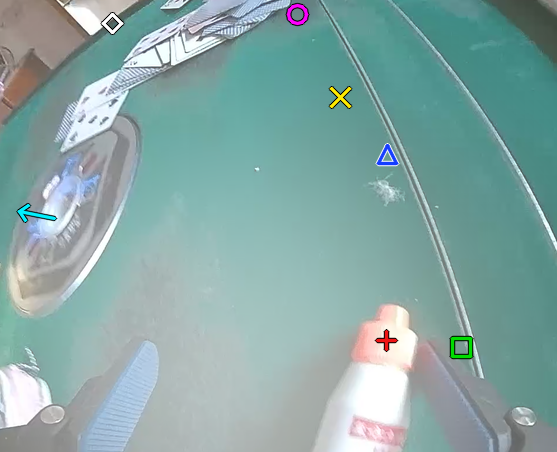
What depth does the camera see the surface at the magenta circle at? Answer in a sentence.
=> It's 0.254 m away.
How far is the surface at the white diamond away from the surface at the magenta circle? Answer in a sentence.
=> It comes to 0.427 m.
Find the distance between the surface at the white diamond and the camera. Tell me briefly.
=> Close to 0.499 m.
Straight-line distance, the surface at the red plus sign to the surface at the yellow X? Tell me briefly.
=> roughly 0.138 m
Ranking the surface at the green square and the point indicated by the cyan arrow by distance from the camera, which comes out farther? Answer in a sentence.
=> The point indicated by the cyan arrow sits farther back.
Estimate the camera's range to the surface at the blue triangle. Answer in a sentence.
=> The camera is 0.161 m from the surface at the blue triangle.
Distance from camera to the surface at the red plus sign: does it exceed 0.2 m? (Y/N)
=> N
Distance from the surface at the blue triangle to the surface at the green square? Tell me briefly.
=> About 0.093 m apart.
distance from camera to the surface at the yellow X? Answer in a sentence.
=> I'd say 0.190 m.
